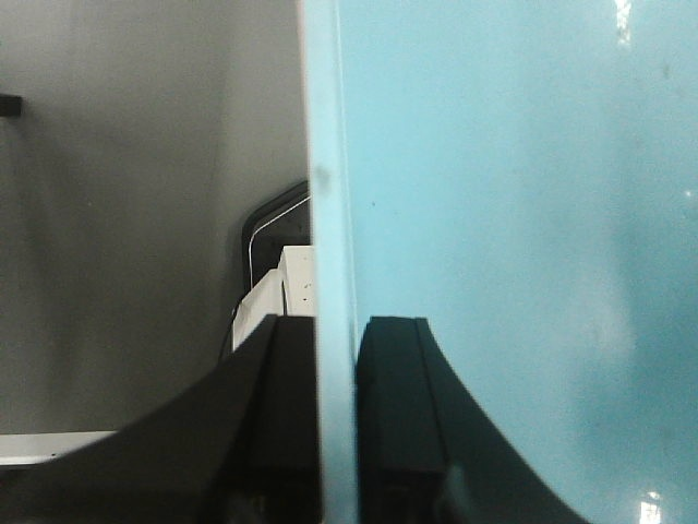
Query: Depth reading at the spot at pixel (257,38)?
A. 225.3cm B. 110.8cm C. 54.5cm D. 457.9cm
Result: B. 110.8cm
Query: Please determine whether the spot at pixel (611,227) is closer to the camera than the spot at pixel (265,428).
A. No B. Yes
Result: A. No
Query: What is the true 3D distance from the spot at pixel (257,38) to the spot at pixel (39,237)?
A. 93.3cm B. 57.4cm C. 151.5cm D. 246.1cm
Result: B. 57.4cm
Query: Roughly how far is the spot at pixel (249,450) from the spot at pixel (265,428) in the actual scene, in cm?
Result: 0.5cm
